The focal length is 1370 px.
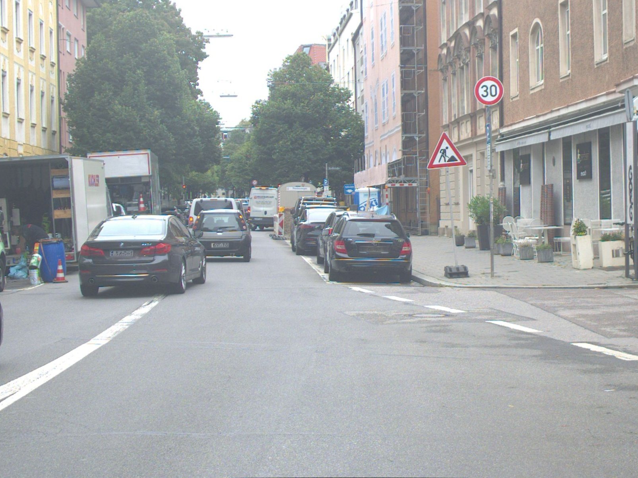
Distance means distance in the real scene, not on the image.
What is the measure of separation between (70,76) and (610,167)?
165 feet

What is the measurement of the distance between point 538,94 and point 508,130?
4.51 meters

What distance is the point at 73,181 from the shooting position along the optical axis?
109 ft

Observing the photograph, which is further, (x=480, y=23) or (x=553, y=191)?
(x=480, y=23)

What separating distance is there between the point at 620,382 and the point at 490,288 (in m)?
13.5

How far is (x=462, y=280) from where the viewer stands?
27.6 m

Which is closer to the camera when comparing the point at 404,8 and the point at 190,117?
the point at 404,8

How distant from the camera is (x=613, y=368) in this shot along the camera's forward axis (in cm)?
1310

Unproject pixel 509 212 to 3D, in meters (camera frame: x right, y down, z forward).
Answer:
(5.46, -0.76, 39.02)

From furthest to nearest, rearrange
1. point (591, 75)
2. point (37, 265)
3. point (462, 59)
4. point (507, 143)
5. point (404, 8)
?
point (404, 8), point (462, 59), point (507, 143), point (591, 75), point (37, 265)

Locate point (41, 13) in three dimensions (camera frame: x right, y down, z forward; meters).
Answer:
(-13.93, -11.25, 68.83)

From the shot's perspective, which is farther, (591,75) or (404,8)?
(404,8)

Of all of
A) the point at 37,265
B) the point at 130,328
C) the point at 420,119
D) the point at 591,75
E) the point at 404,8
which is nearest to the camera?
the point at 130,328

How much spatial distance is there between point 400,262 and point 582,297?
22.0 ft

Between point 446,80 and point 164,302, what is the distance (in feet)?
140

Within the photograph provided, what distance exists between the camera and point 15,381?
12539 mm

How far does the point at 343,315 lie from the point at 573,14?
1989 cm

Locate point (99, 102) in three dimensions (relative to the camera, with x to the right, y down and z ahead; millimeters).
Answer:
(-11767, -7259, 73585)

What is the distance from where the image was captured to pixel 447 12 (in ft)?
209

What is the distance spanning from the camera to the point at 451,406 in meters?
10.7

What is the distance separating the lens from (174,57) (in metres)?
74.1

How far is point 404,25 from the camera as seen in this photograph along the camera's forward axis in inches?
2608

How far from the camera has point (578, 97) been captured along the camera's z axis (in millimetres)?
36227
